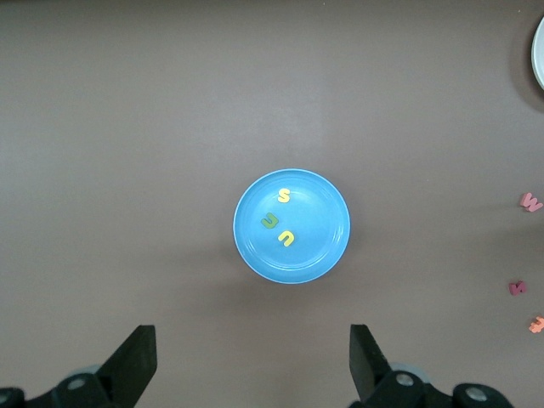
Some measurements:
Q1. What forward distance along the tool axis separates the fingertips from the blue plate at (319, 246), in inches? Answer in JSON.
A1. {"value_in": 16.2}

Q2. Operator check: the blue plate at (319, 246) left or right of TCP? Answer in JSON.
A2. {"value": "right"}

